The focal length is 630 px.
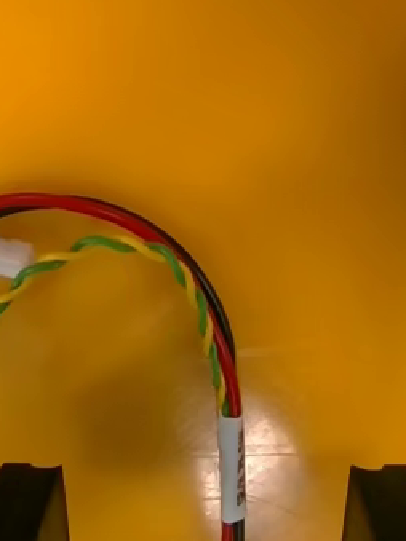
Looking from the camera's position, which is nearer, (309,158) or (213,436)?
(309,158)

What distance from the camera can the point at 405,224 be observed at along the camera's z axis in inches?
3.92

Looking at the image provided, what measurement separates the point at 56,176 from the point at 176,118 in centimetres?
2.1

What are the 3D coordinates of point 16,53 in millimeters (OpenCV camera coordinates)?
(-27, -31, 87)

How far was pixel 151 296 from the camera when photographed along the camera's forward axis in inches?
4.15

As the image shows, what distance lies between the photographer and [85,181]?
96 mm

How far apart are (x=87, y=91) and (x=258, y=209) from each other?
0.104 ft

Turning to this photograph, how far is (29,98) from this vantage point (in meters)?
0.090

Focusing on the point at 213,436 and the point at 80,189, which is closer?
the point at 80,189

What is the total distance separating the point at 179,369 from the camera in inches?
4.41

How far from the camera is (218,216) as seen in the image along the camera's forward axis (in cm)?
9.9

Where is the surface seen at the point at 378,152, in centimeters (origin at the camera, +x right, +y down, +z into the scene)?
(2.7, -1.8, 9.4)

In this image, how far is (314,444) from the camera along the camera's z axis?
0.121m

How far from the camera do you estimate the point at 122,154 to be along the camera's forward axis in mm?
94

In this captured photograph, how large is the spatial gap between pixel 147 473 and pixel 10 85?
0.245ft

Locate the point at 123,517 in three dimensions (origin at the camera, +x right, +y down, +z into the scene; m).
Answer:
(-0.015, 0.047, 0.129)

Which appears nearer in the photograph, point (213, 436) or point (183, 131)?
point (183, 131)

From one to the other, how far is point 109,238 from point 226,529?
0.202 ft

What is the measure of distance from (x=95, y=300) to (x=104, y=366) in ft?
0.042

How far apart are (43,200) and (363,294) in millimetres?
54

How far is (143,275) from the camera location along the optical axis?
0.340ft
